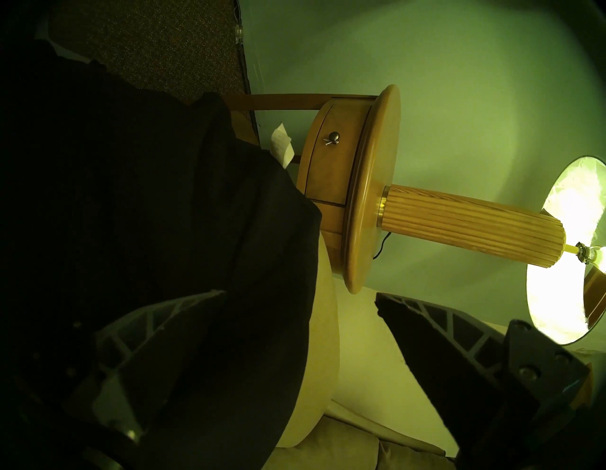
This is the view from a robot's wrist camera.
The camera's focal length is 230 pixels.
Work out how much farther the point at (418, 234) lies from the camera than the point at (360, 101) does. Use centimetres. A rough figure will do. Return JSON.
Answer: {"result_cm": 10}
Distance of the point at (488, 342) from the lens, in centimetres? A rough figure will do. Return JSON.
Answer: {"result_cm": 6}
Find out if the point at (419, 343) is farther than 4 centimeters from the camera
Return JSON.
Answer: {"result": true}
